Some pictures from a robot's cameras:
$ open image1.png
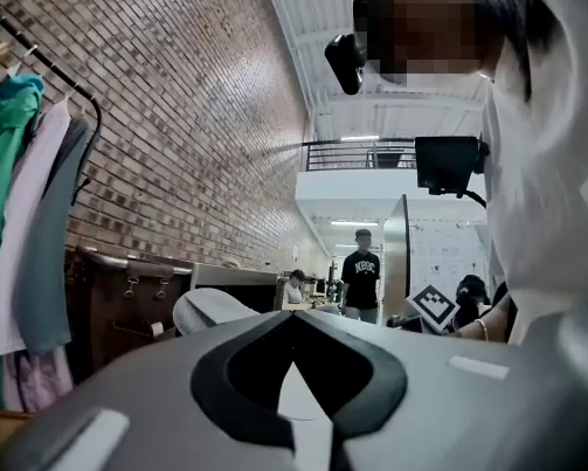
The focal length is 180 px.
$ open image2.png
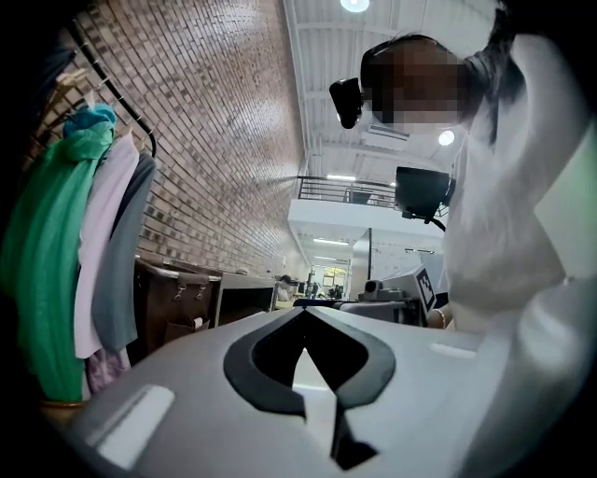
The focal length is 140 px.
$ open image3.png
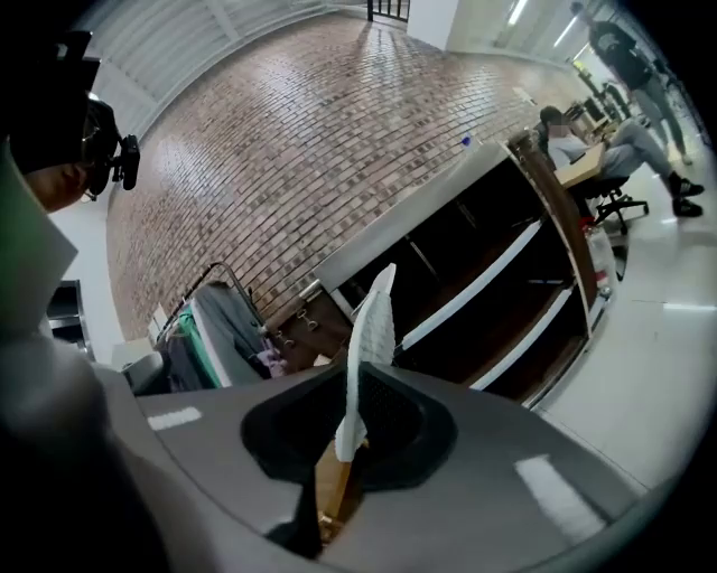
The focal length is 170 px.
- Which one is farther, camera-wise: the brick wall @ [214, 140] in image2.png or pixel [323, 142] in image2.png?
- Pixel [323, 142] in image2.png
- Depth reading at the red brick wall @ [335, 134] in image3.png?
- ~0.89m
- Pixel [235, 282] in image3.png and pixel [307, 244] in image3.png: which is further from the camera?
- Pixel [307, 244] in image3.png
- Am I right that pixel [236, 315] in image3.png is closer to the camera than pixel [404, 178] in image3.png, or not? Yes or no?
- Yes
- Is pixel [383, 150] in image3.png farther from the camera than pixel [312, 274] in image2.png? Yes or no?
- No
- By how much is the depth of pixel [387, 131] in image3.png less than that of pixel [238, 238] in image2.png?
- 0.60m
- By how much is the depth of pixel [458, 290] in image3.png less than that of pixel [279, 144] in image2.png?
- 1.74m
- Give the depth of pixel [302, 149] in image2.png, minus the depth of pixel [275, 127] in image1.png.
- 1.89m
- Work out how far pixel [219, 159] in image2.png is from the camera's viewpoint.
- ~1.00m
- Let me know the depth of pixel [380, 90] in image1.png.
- ~3.50m
